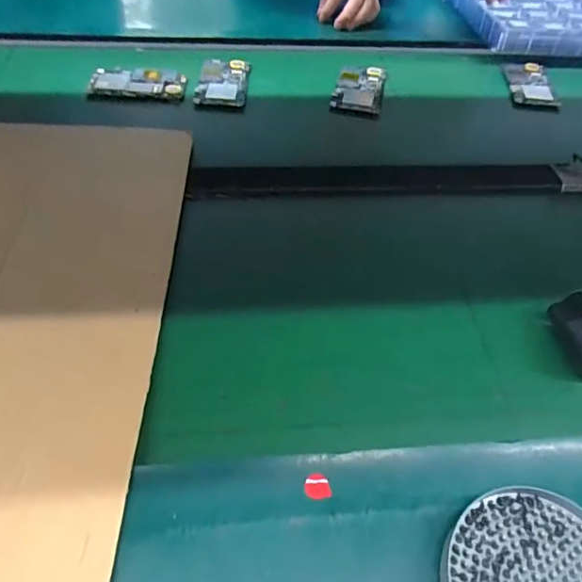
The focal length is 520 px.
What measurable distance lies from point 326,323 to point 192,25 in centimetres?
81.0

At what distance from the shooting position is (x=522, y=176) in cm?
62.9

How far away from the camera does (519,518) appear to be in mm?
341

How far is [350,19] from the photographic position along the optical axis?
81.6 cm

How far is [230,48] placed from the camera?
76.1cm

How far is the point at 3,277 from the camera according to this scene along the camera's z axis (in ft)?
1.52

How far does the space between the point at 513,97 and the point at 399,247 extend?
1.021 feet

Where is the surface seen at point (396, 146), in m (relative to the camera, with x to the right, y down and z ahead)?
(0.143, -0.195, 0.701)

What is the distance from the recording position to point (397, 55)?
792 millimetres

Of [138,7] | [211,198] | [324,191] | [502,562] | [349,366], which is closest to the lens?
[502,562]

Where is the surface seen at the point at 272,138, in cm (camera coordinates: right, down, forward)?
(-2.3, -19.5, 66.5)

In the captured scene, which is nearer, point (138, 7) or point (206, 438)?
point (206, 438)

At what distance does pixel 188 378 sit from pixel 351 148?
39.9 centimetres

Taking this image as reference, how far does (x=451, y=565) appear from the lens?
1.057 ft

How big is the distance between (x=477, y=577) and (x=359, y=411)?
0.475 ft

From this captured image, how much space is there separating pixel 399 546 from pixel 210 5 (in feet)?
3.39

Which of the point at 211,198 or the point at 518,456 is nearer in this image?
the point at 518,456

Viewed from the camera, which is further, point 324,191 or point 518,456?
point 324,191

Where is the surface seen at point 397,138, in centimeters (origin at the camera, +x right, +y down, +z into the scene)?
(14.5, -20.6, 70.1)

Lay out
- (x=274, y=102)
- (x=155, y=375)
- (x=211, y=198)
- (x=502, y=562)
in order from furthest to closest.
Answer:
(x=274, y=102) > (x=211, y=198) > (x=155, y=375) > (x=502, y=562)

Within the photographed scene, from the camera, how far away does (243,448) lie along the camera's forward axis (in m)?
0.38

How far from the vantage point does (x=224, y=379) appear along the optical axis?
429 millimetres

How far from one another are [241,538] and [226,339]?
0.544 ft
